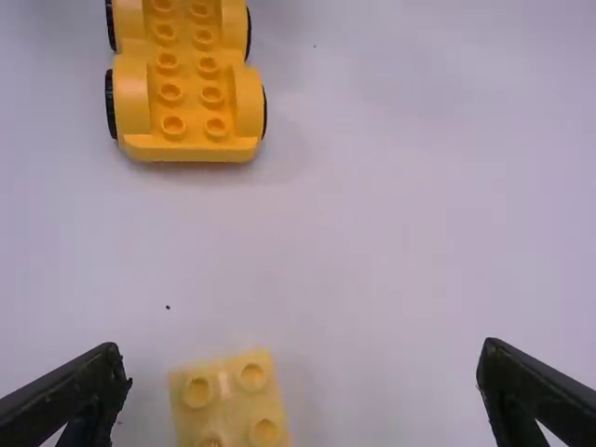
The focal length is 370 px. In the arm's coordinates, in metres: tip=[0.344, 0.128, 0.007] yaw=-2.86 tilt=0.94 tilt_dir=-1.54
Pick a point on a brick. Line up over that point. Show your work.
Brick: pixel (231, 401)
Going straight down, the gripper lands at: (275, 369)
Offset right in the image ≈ -0.014 m
Offset up in the image ≈ -0.009 m
Image right, in the arm's axes = (cos(yaw), sin(yaw)) = (cos(-2.86), sin(-2.86)) = (-0.961, -0.278)
Image up, in the arm's axes = (-sin(yaw), cos(yaw)) = (0.278, -0.961)
Move = offset right * image right + offset up * image up = -0.014 * (-0.961, -0.278) + (-0.009) * (0.278, -0.961) = (0.011, 0.013) m
New position = tip + move = (0.344, 0.128) + (0.011, 0.013) = (0.355, 0.141) m
Length of the move = sqrt(0.011^2 + 0.013^2) = 0.017 m
Lined up to begin with (within 0.02 m)? 0.017 < 0.02, so yes
